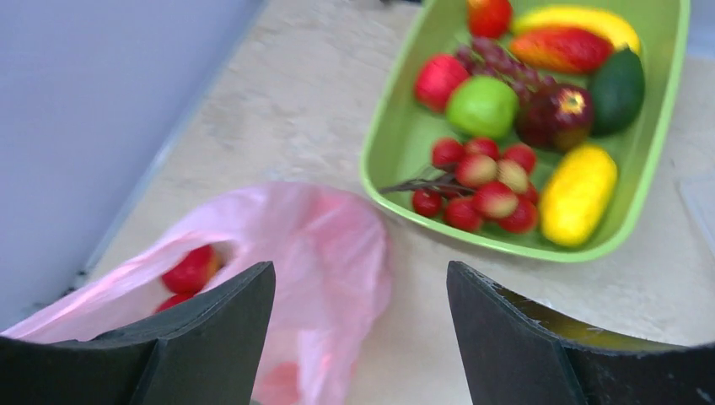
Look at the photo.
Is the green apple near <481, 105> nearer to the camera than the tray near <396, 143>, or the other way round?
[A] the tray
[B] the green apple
[B] the green apple

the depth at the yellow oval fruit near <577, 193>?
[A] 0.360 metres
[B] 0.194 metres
[A] 0.360 metres

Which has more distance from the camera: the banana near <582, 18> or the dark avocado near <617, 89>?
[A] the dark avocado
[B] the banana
[B] the banana

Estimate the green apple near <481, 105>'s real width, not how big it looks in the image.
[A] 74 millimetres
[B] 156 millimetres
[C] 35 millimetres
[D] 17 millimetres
[A] 74 millimetres

